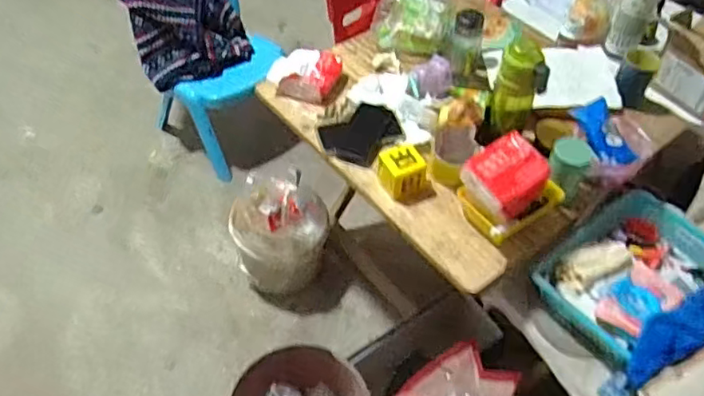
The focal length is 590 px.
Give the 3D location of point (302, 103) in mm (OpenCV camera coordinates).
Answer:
(-106, -203, 1261)

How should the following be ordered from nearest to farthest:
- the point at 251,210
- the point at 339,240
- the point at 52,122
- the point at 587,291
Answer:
the point at 587,291, the point at 251,210, the point at 339,240, the point at 52,122

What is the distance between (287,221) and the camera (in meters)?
1.378

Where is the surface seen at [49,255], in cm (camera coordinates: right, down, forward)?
(-85.3, 16.3, 165.7)

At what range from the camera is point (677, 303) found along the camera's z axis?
102.0 centimetres

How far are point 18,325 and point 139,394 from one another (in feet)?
1.297

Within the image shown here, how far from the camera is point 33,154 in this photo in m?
1.907

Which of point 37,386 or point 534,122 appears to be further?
point 37,386

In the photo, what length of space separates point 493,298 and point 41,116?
65.59 inches

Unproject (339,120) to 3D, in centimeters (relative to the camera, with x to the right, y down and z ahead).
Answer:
(-2.6, -15.9, 121.2)

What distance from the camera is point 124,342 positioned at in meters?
1.472

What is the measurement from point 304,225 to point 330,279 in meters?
0.331

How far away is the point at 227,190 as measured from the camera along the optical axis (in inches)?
70.41

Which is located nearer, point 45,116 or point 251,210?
point 251,210

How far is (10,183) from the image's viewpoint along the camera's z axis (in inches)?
71.83

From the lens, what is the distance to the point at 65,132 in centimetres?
195.1

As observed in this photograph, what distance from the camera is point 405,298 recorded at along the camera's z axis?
1781 millimetres

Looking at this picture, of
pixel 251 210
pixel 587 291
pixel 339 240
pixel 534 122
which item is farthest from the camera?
pixel 339 240

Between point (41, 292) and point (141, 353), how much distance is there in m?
0.358

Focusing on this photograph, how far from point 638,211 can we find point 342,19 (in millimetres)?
1049

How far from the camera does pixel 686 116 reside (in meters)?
1.306

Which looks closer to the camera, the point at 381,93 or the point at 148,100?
the point at 381,93

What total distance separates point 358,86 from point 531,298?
1.915ft
